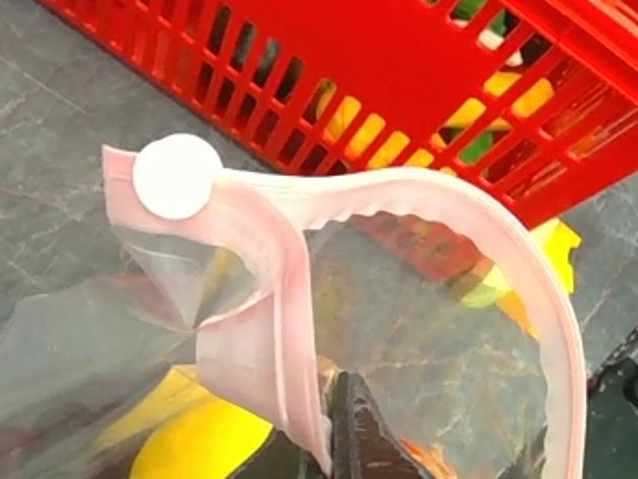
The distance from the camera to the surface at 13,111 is 45.5 cm.
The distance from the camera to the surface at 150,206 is 16.3 cm.
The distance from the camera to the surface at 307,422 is 11.6 cm.
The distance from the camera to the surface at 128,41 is 46.3 cm.
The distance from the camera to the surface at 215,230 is 15.9 cm.
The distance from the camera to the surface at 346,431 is 11.2 cm.
